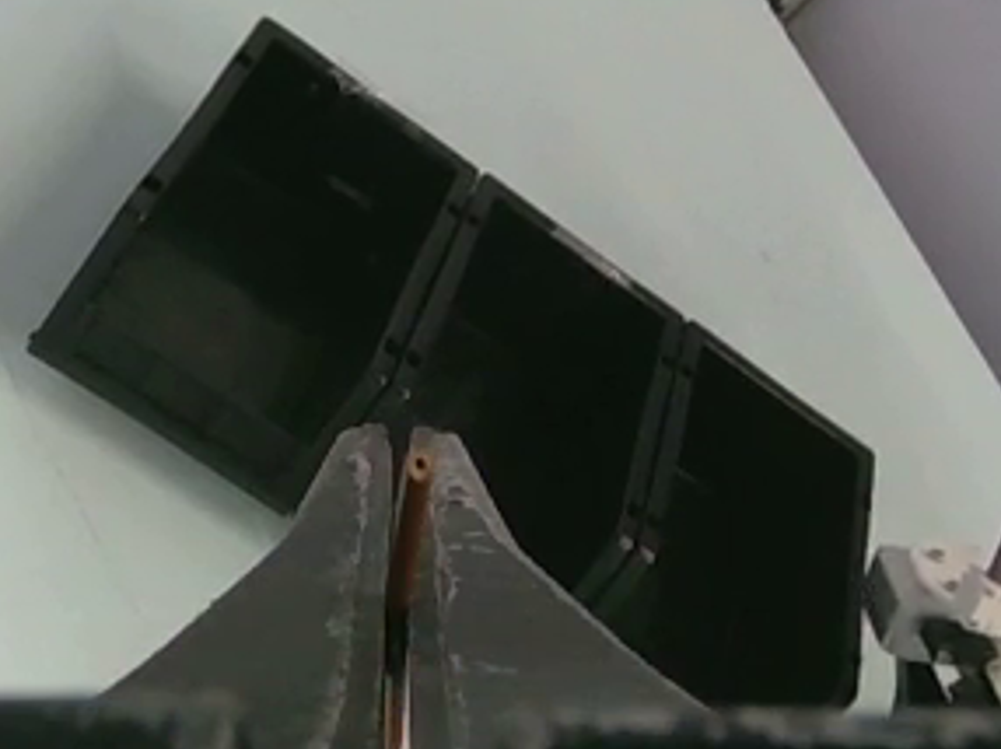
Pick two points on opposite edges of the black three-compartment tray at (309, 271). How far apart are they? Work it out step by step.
Real span ~ 36.4 cm
Edges: (140, 178), (857, 662)
Apparent span = sqrt((857 - 140)**2 + (662 - 178)**2) = 865 px
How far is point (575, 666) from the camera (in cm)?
8.4
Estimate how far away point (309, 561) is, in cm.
10.5
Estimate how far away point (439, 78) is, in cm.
77.8
